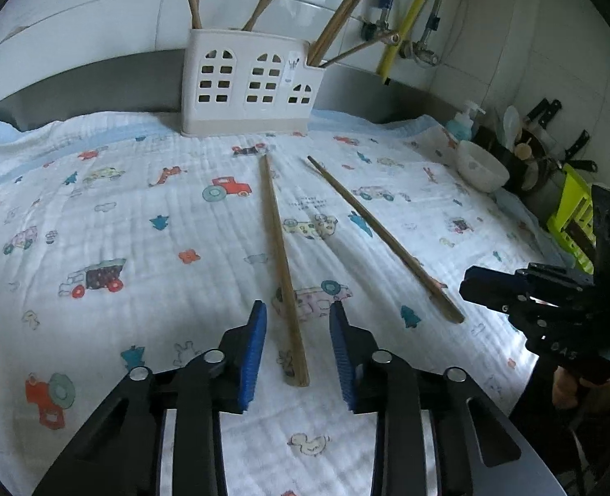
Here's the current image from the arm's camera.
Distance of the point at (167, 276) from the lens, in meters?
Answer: 0.146 m
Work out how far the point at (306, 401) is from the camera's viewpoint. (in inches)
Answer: 4.6 in
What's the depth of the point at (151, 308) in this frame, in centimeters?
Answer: 12.9 cm
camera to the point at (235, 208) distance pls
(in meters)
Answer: 0.205 m
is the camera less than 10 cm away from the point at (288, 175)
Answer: no
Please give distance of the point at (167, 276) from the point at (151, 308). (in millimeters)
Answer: 25 mm
